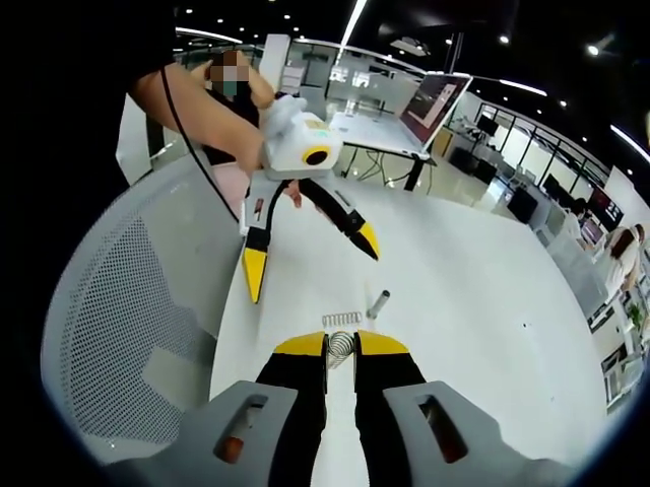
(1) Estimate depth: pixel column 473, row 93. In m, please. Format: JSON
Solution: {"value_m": 3.730}
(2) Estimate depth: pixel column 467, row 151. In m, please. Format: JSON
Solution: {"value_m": 3.752}
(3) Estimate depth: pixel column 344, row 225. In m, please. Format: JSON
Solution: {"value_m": 0.264}
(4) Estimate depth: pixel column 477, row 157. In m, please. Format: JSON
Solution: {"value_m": 3.727}
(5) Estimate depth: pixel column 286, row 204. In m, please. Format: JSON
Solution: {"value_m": 0.455}
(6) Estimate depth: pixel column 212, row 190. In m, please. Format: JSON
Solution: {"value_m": 0.280}
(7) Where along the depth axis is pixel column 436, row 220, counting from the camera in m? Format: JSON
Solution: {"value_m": 0.546}
